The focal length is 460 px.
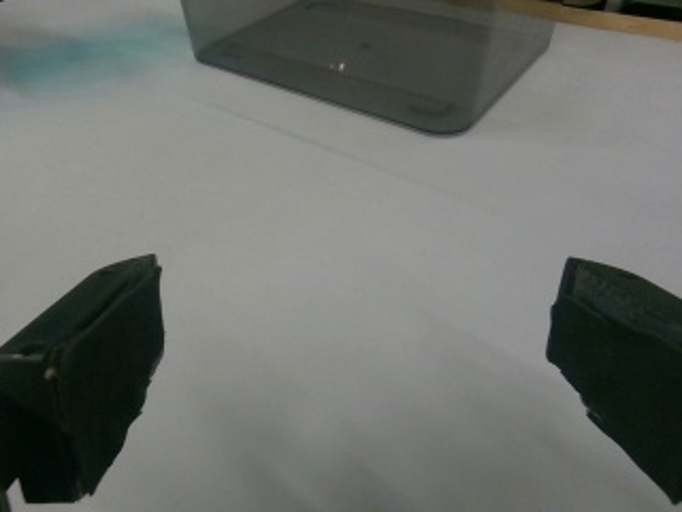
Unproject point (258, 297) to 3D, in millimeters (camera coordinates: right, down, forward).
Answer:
(-34, 17, 189)

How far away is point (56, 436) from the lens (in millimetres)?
59

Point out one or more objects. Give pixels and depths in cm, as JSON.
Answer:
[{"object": "box", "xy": [369, 50], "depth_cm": 25.3}]

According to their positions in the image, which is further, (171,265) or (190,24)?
(190,24)

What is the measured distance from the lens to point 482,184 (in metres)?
0.23

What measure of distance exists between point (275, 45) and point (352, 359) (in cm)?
21.3

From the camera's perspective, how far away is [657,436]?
0.238 ft

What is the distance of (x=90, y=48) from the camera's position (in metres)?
0.38

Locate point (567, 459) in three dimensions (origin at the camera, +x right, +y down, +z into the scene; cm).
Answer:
(6.8, 6.2, 14.4)

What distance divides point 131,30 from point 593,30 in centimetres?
37.9

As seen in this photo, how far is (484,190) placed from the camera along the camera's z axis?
9.11 inches

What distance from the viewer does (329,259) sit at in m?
0.20

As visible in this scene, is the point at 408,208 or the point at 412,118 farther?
the point at 412,118

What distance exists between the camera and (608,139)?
259 millimetres

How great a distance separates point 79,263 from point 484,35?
0.22 meters

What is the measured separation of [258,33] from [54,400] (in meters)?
0.28

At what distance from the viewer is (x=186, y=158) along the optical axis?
25.8 centimetres
